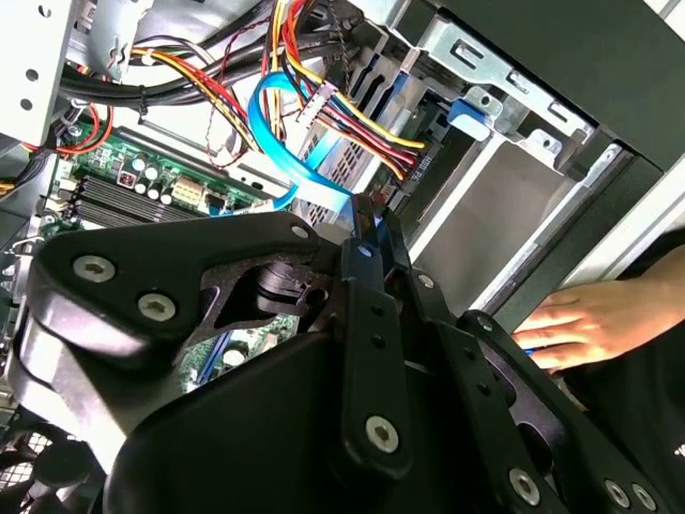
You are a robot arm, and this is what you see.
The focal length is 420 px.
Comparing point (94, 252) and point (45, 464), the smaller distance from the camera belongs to point (94, 252).
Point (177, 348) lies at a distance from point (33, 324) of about 23 millimetres.
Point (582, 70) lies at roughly 150 millimetres from the camera.
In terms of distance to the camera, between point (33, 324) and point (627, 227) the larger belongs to point (627, 227).
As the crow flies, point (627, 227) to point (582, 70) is 342 millimetres.
